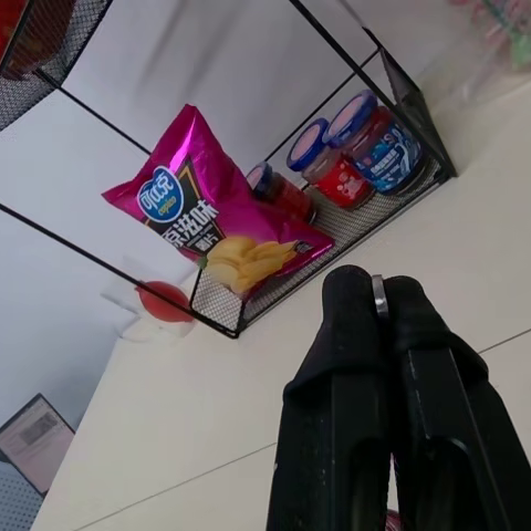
Ignore everything else; how wide is the blue label at pixel (159, 198) (millimetres)? Tell me briefly. The estimated width of the blue label at pixel (159, 198) is 45 mm.
Estimate the camera's range to the blue label at pixel (159, 198). I need it in millimetres. Tell me briefly. The camera sees the blue label at pixel (159, 198) at a depth of 410 mm.
